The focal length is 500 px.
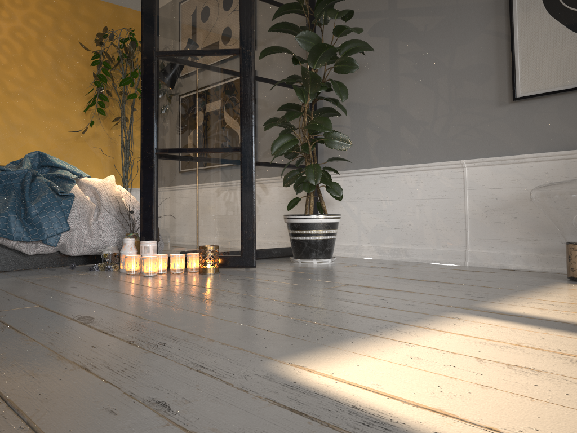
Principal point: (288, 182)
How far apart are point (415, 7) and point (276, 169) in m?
1.38

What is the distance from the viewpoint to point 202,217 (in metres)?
2.76

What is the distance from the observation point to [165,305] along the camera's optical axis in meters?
1.68

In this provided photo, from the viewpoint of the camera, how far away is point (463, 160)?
112 inches

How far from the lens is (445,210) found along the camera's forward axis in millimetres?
2939

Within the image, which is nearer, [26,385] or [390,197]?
[26,385]

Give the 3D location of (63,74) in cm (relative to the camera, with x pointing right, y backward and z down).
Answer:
(-230, -510, -111)

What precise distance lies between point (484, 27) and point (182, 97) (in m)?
1.74

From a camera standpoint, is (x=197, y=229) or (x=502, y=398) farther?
(x=197, y=229)

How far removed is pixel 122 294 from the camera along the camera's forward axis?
1929mm

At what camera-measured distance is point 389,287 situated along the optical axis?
2.01 meters

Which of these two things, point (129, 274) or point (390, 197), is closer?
point (129, 274)

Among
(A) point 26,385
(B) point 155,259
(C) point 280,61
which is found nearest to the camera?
(A) point 26,385

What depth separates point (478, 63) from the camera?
2820 mm

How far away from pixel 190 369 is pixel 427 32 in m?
2.66

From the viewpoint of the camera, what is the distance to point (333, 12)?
2.91m

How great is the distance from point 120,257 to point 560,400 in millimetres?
2272

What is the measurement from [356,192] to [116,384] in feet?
8.76

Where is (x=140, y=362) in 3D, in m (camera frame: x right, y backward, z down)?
(-0.31, -1.04, 0.38)

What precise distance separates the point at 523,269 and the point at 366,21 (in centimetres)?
189

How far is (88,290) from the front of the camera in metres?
2.04

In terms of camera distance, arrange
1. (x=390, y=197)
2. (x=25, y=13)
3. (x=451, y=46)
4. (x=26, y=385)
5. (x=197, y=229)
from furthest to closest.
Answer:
(x=25, y=13), (x=390, y=197), (x=451, y=46), (x=197, y=229), (x=26, y=385)

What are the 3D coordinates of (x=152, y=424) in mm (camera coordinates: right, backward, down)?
(-198, -726, 353)
